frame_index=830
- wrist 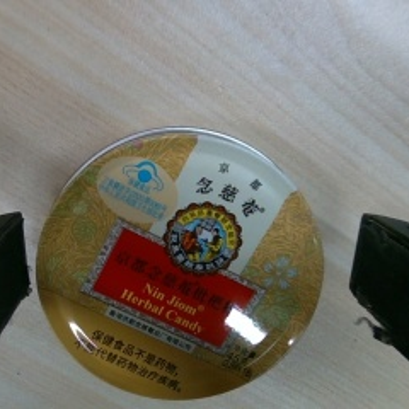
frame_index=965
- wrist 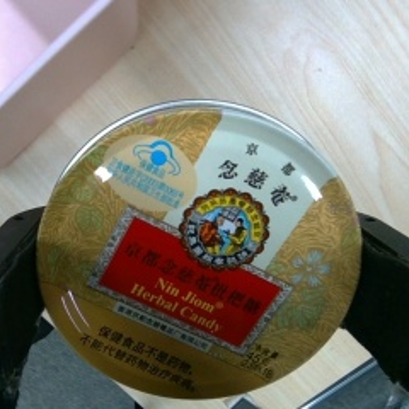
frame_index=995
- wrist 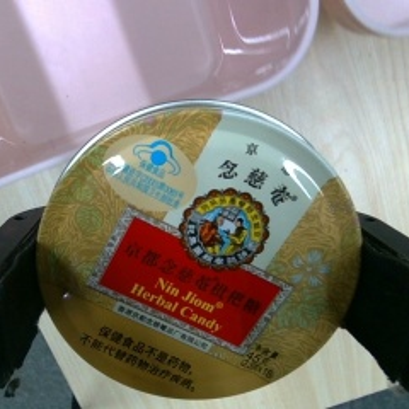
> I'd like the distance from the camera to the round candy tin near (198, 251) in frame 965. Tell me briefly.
7 centimeters.
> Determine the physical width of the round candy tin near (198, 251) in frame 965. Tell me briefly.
6 centimeters wide.
